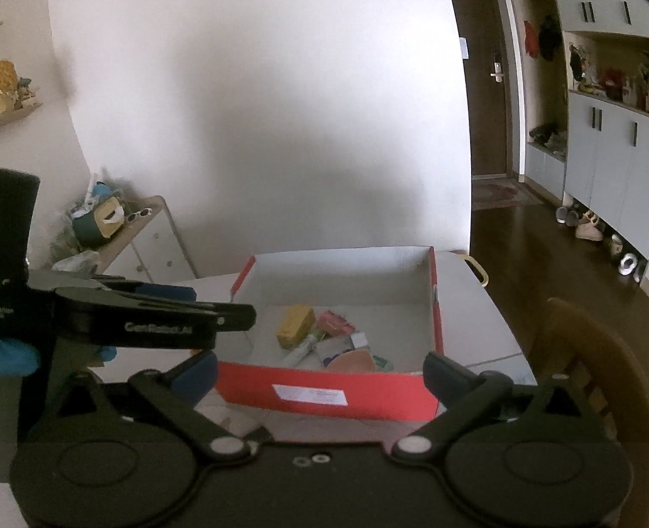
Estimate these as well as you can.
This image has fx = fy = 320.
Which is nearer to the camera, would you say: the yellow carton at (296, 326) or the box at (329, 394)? the box
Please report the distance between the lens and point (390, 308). approximately 473 millimetres
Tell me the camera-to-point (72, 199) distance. approximately 993 millimetres
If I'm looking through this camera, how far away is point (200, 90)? approximately 962 millimetres
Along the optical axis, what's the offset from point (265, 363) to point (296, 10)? approximately 385 millimetres
